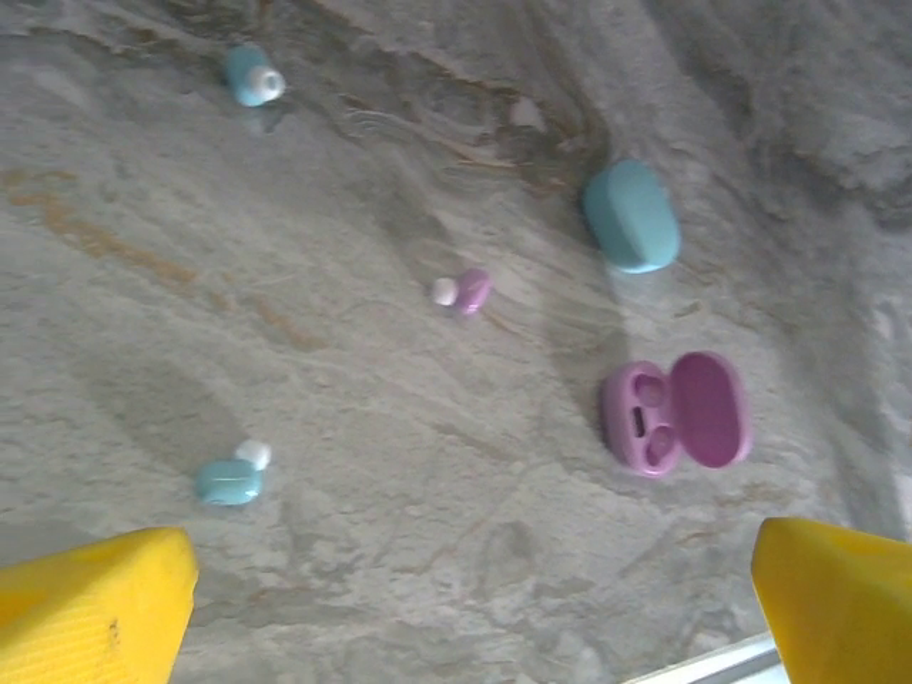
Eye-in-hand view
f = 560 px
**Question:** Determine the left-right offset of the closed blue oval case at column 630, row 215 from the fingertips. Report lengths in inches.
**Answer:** 3.2 right

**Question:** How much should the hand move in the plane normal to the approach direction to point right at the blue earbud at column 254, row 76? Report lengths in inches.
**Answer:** 3.2 left, 2.8 up

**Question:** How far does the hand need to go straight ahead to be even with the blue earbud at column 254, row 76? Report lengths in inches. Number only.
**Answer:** 6.2

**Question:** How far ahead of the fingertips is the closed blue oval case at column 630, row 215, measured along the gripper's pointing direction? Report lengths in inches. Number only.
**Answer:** 8.5

